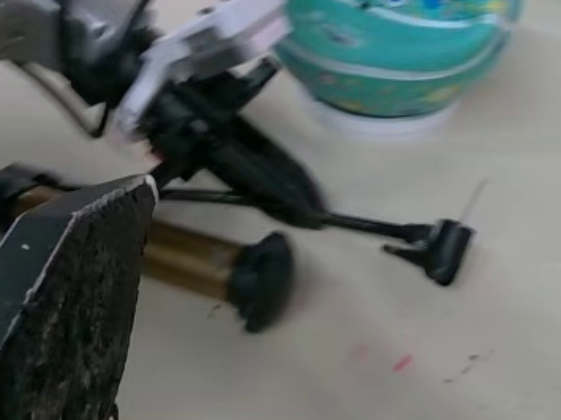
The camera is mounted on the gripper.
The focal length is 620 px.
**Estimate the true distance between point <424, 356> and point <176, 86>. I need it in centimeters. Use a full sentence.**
The 3D distance between point <424, 356> and point <176, 86> comes to 17 centimetres.

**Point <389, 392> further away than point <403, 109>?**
No.

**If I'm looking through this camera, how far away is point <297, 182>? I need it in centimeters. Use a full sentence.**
The range from the camera to point <297, 182> is 32 centimetres.

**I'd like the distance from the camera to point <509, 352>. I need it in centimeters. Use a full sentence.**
The depth of point <509, 352> is 27 centimetres.

